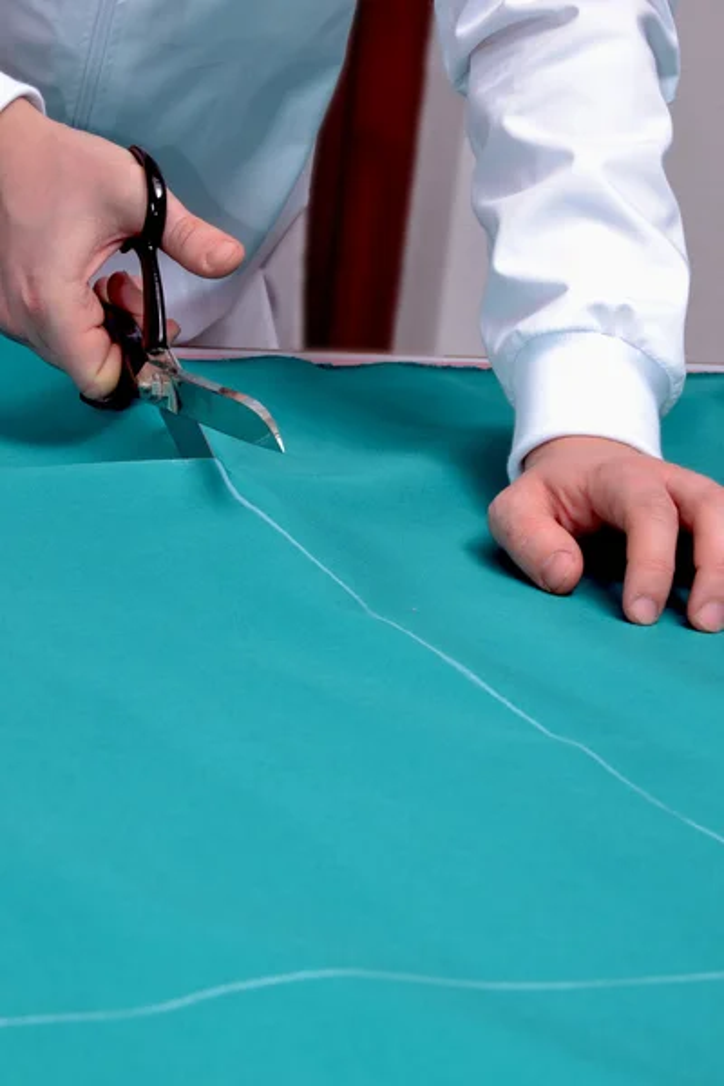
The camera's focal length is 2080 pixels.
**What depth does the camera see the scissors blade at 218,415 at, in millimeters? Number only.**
1107

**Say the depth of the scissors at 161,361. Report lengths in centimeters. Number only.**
114.4

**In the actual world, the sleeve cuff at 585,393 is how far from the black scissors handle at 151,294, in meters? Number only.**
0.254

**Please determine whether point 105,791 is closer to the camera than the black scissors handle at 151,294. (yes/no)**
yes

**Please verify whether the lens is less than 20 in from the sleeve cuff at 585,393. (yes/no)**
no

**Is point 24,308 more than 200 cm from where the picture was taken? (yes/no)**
no

